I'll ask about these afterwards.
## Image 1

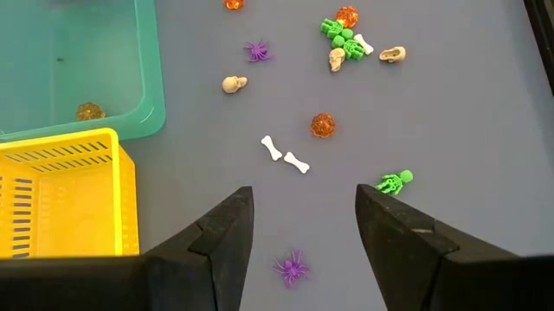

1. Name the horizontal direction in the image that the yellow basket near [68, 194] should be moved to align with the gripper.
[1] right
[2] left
1
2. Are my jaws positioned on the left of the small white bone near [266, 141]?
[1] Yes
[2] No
2
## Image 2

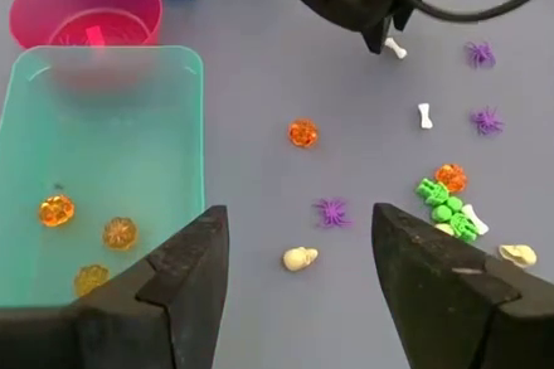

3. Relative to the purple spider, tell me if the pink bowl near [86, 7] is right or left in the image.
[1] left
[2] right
1
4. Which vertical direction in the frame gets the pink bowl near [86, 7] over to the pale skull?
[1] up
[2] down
2
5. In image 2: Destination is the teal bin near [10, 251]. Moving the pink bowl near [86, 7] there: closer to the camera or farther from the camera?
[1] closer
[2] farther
1
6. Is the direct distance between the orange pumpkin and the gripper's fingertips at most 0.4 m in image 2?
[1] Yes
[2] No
1
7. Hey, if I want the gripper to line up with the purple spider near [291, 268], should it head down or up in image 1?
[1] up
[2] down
2
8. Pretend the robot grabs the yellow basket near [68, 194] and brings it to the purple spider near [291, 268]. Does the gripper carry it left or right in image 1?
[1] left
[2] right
2
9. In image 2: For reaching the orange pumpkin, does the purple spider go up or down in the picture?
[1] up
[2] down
1
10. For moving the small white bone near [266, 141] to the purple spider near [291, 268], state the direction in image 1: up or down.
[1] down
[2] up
1
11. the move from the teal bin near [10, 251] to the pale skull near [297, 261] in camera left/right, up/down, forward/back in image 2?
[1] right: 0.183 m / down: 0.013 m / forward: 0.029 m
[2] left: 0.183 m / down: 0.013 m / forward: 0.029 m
1
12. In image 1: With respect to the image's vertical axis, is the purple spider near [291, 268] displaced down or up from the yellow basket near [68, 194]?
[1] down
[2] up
1
